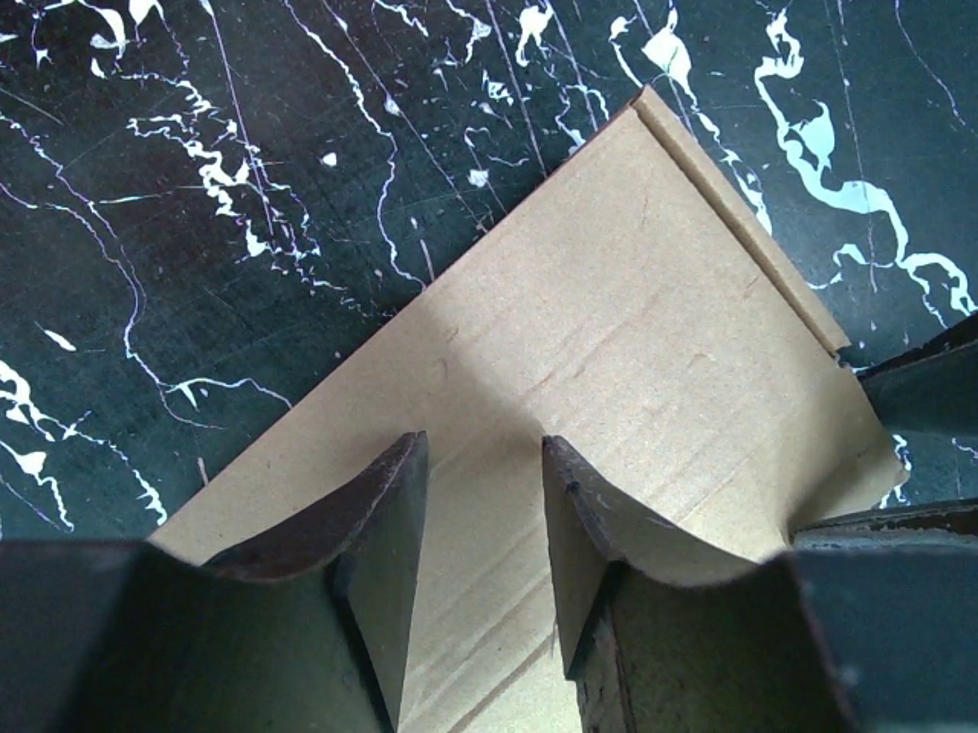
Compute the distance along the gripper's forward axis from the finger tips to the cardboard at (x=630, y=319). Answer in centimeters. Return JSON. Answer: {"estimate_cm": 2.8}
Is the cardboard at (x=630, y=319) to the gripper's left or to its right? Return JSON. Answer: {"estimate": "right"}
